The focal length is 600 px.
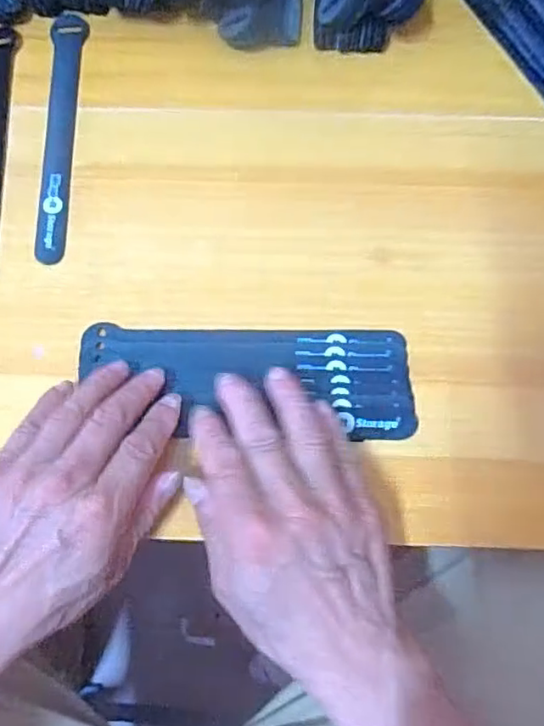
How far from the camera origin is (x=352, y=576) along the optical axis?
0.953 ft

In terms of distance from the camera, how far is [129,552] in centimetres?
30.9

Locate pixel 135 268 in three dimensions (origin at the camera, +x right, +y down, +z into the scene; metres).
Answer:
(-0.092, -0.062, 0.400)

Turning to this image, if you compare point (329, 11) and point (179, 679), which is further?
point (179, 679)

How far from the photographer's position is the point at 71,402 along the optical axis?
1.046ft

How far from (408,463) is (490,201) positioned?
0.616 ft

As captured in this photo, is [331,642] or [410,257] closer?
[331,642]

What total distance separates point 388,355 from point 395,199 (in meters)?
0.112

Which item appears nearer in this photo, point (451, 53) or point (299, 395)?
point (299, 395)

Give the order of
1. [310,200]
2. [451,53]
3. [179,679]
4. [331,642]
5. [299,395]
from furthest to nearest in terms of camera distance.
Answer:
1. [179,679]
2. [451,53]
3. [310,200]
4. [299,395]
5. [331,642]

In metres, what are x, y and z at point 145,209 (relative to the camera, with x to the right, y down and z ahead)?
(-0.088, -0.104, 0.413)

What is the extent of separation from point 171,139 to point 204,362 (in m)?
0.166

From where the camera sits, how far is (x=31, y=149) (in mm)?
418

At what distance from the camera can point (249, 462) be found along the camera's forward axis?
305 mm

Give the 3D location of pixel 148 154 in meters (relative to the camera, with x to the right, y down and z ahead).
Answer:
(-0.087, -0.142, 0.423)

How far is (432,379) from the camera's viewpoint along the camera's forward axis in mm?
390

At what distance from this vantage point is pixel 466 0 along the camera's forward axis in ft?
1.623

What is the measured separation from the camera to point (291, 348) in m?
0.386

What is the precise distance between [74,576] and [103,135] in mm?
300

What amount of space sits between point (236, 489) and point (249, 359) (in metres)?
0.107

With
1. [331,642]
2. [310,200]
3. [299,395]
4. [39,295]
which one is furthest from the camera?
[310,200]

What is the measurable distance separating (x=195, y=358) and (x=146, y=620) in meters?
0.553

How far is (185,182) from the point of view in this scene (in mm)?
421
